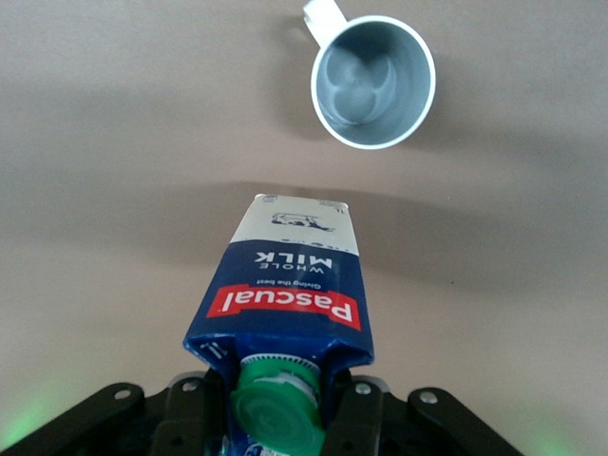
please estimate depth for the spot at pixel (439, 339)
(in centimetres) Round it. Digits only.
44
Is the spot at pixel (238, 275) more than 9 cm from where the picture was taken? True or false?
true
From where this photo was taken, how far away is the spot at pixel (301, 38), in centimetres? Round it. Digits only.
31
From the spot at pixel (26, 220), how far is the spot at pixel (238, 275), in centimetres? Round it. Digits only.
35
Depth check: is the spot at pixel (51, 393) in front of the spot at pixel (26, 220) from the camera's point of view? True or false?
false
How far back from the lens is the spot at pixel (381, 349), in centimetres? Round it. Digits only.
44
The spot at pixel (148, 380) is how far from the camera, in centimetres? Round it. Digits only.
47
